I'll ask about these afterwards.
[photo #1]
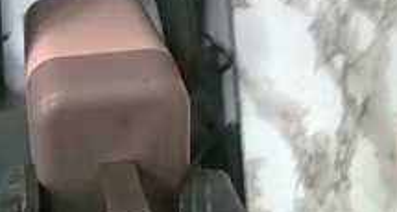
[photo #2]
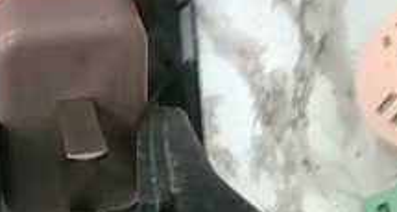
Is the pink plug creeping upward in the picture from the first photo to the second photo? yes
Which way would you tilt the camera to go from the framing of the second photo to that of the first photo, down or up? up
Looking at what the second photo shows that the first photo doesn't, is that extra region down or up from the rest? down
